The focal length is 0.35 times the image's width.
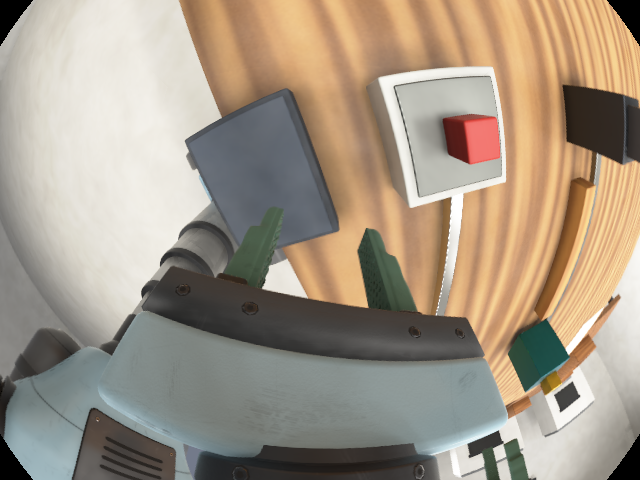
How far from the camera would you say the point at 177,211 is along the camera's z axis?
1.154 metres

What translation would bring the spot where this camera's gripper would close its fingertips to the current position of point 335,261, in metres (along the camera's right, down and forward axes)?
(0.016, 0.031, 0.101)

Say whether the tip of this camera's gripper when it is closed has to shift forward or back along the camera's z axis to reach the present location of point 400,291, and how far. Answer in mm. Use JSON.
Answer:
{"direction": "back", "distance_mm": 54}

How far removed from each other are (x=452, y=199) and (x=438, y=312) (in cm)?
16.9

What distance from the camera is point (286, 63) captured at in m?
0.149

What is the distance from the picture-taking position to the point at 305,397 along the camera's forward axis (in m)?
0.040

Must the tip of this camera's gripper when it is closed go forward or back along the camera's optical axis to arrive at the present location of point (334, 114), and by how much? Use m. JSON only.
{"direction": "forward", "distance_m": 0.021}

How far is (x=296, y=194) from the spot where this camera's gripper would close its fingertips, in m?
0.047

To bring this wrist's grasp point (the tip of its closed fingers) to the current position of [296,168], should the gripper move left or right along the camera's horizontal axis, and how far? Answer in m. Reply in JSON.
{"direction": "left", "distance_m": 0.020}

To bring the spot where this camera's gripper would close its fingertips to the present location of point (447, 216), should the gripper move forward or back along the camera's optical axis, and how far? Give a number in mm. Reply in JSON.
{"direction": "forward", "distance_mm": 54}

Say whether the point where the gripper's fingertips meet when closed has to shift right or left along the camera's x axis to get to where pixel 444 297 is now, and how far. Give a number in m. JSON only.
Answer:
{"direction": "right", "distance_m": 0.163}

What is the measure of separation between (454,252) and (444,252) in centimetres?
1.2

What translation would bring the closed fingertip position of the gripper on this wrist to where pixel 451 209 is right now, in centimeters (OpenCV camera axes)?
(12.9, -2.4, 4.4)

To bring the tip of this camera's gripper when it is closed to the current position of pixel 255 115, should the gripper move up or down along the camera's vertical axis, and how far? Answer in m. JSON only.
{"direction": "up", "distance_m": 0.087}

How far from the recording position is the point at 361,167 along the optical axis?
0.649ft

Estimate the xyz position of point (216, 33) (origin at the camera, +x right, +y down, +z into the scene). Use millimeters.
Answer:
(-94, -188, 128)

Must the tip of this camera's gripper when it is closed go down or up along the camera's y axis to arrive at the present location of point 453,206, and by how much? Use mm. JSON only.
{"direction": "up", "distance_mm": 27}

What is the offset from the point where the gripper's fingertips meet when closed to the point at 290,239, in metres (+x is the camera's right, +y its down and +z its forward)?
(-0.028, 0.006, 0.051)

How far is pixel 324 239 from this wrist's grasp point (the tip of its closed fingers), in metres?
0.086
